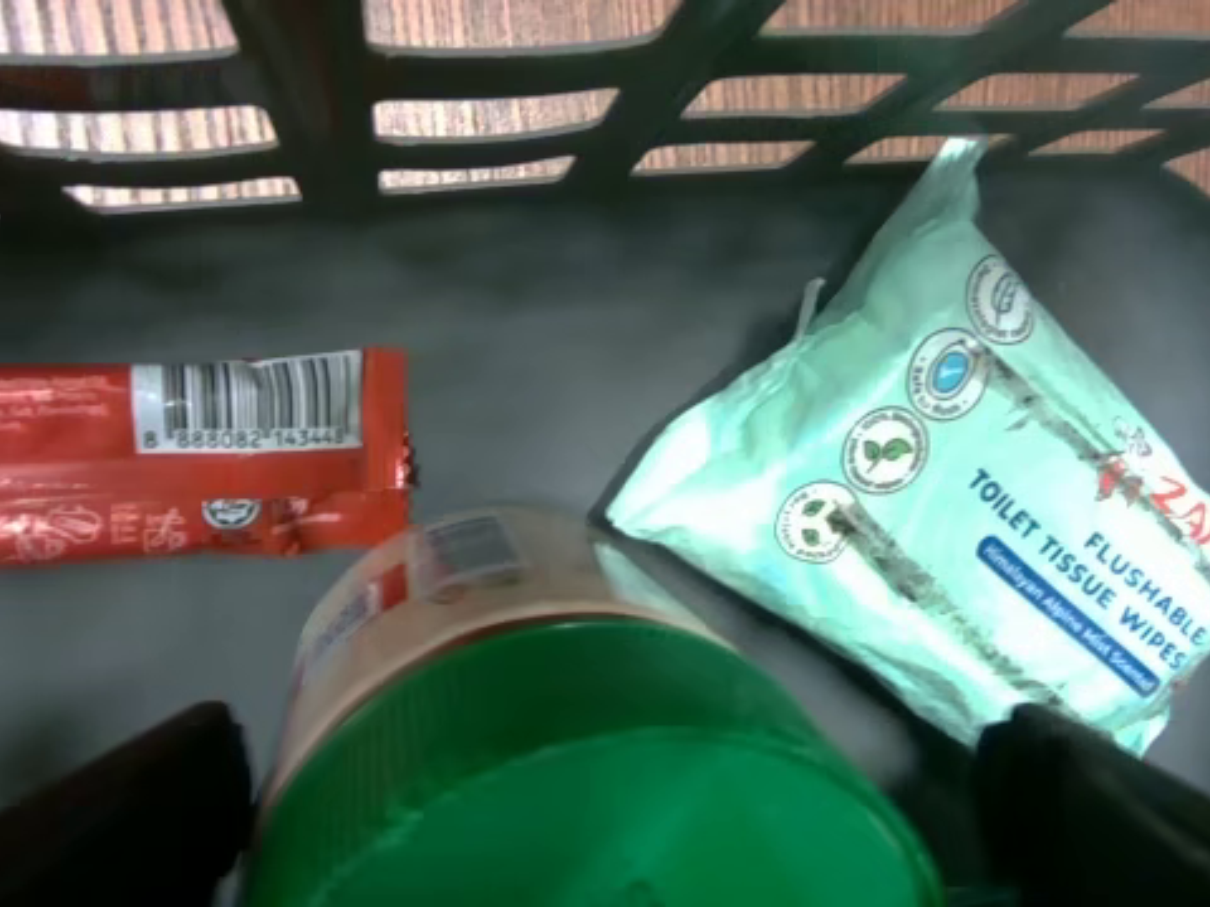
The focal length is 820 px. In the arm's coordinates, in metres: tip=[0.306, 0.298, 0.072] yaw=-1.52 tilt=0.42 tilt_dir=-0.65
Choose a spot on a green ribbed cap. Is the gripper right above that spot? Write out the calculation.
Green ribbed cap: pixel (583, 767)
Where the gripper would land: (619, 744)
Error right in the image ≈ -0.011 m
Error up in the image ≈ 0.013 m, ignoring height (the point only appears below the landing spot because of the viewpoint)
Image right, in the arm's axes = (cos(yaw), sin(yaw)) = (cos(-1.52), sin(-1.52)) = (0.051, -0.999)
Image up, in the arm's axes = (-sin(yaw), cos(yaw)) = (0.999, 0.051)
Move = error right × image right + error up × image up = -0.011 × (0.051, -0.999) + 0.013 × (0.999, 0.051) = (0.012, 0.012) m
Goal = tip + move = (0.306, 0.298) + (0.012, 0.012) = (0.318, 0.310) m
Distance to move = √(0.012² + 0.012²) = 0.017 m
Lined up (within 0.02 m)? 0.017 < 0.02, so yes
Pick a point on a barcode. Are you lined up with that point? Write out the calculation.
Barcode: pixel (276, 404)
Where the gripper would land: (619, 744)
Error right in the image ≈ -0.041 m
Error up in the image ≈ 0.037 m
Image right, in the arm's axes = (cos(yaw), sin(yaw)) = (cos(-1.52), sin(-1.52)) = (0.051, -0.999)
Image up, in the arm's axes = (-sin(yaw), cos(yaw)) = (0.999, 0.051)
Move = error right × image right + error up × image up = -0.041 × (0.051, -0.999) + 0.037 × (0.999, 0.051) = (0.035, 0.043) m
Goal = tip + move = (0.306, 0.298) + (0.035, 0.043) = (0.341, 0.341) m
Distance to move = √(0.035² + 0.043²) = 0.055 m
Lined up (within 0.02 m)? 0.055 ≥ 0.02, so no
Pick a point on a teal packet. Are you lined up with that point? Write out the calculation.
Teal packet: pixel (923, 487)
Where the gripper would land: (619, 744)
Error right in the image ≈ 0.058 m
Error up in the image ≈ 0.024 m
Image right, in the arm's axes = (cos(yaw), sin(yaw)) = (cos(-1.52), sin(-1.52)) = (0.051, -0.999)
Image up, in the arm's axes = (-sin(yaw), cos(yaw)) = (0.999, 0.051)
Move = error right × image right + error up × image up = 0.058 × (0.051, -0.999) + 0.024 × (0.999, 0.051) = (0.027, -0.057) m
Goal = tip + move = (0.306, 0.298) + (0.027, -0.057) = (0.333, 0.241) m
Distance to move = √(0.027² + (-0.057)²) = 0.063 m
Lined up (within 0.02 m)? 0.063 ≥ 0.02, so no
